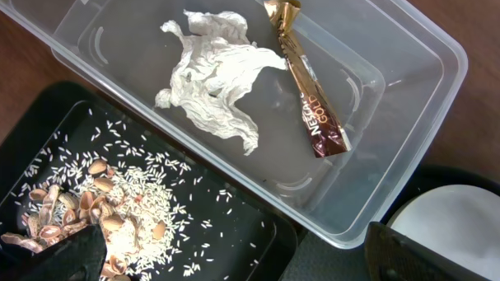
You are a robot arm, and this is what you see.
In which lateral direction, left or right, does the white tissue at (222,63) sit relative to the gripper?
Should be left.
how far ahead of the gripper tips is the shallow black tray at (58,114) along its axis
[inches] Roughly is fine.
About 7 inches along the axis.
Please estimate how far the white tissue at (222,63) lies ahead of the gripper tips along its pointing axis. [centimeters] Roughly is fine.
18 centimeters more.
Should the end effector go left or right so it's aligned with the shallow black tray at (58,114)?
left
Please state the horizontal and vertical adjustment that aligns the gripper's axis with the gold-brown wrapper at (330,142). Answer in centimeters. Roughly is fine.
Shift 10 centimeters to the right and 5 centimeters down.
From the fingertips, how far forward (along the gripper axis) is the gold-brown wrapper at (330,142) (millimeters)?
173 millimeters forward.
